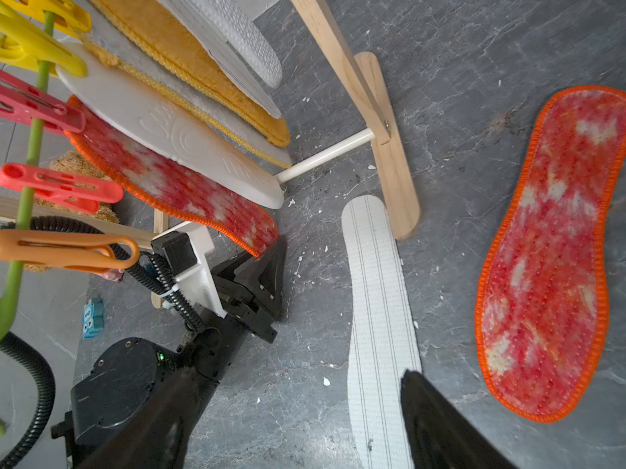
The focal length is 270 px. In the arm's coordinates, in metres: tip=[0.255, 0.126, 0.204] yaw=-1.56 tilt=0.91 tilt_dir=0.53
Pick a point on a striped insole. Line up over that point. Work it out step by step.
Striped insole: at (381, 299)
Where the gripper would land: (414, 341)
Gap right in the picture ≈ -0.029 m
Gap up in the picture ≈ 0.036 m
Picture right, in the arm's axes = (cos(yaw), sin(yaw)) = (cos(-1.56), sin(-1.56)) = (0.011, -1.000)
Picture up, in the arm's axes = (-sin(yaw), cos(yaw)) = (1.000, 0.011)
Move = gap right * picture right + gap up * picture up = -0.029 * (0.011, -1.000) + 0.036 * (1.000, 0.011) = (0.036, 0.029) m
New position = tip + move = (0.255, 0.126) + (0.036, 0.029) = (0.291, 0.155) m
Length of the move = sqrt(0.036^2 + 0.029^2) = 0.046 m
Lined up before the move (within 0.02 m)? 0.046 >= 0.02, so no
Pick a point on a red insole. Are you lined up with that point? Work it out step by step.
Red insole: at (548, 254)
Where the gripper would land: (414, 341)
Gap right in the picture ≈ 0.107 m
Gap up in the picture ≈ 0.066 m
Picture right, in the arm's axes = (cos(yaw), sin(yaw)) = (cos(-1.56), sin(-1.56)) = (0.011, -1.000)
Picture up, in the arm's axes = (-sin(yaw), cos(yaw)) = (1.000, 0.011)
Move = gap right * picture right + gap up * picture up = 0.107 * (0.011, -1.000) + 0.066 * (1.000, 0.011) = (0.067, -0.106) m
New position = tip + move = (0.255, 0.126) + (0.067, -0.106) = (0.322, 0.020) m
Length of the move = sqrt(0.067^2 + (-0.106)^2) = 0.125 m
Lined up (within 0.02 m)? 0.125 >= 0.02, so no
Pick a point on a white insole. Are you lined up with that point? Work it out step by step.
White insole: at (163, 124)
Where the gripper would land: (414, 341)
Gap right in the picture ≈ -0.115 m
Gap up in the picture ≈ 0.140 m
Picture right, in the arm's axes = (cos(yaw), sin(yaw)) = (cos(-1.56), sin(-1.56)) = (0.011, -1.000)
Picture up, in the arm's axes = (-sin(yaw), cos(yaw)) = (1.000, 0.011)
Move = gap right * picture right + gap up * picture up = -0.115 * (0.011, -1.000) + 0.140 * (1.000, 0.011) = (0.139, 0.117) m
New position = tip + move = (0.255, 0.126) + (0.139, 0.117) = (0.394, 0.243) m
Length of the move = sqrt(0.139^2 + 0.117^2) = 0.182 m
Lined up (within 0.02 m)? 0.182 >= 0.02, so no
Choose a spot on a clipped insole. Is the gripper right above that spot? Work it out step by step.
Clipped insole: at (180, 187)
Where the gripper would land: (414, 341)
Gap right in the picture ≈ -0.120 m
Gap up in the picture ≈ 0.105 m
Picture right, in the arm's axes = (cos(yaw), sin(yaw)) = (cos(-1.56), sin(-1.56)) = (0.011, -1.000)
Picture up, in the arm's axes = (-sin(yaw), cos(yaw)) = (1.000, 0.011)
Move = gap right * picture right + gap up * picture up = -0.120 * (0.011, -1.000) + 0.105 * (1.000, 0.011) = (0.104, 0.121) m
New position = tip + move = (0.255, 0.126) + (0.104, 0.121) = (0.359, 0.247) m
Length of the move = sqrt(0.104^2 + 0.121^2) = 0.160 m
Lined up (within 0.02 m)? 0.160 >= 0.02, so no
